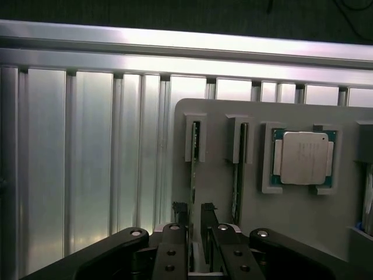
The depth at the surface at 349,17 is 105.4 cm.
Measured from the camera, the surface at 298,122 is 19.7 cm away.
Along the camera's viewing axis, the surface at 27,131 is 19.5 cm out.
The ram at 194,152 lies at roughly 17.6 cm from the camera.
The actual distance between the ram at 194,152 and the square silver processor at 303,157 is close to 8.8 cm.
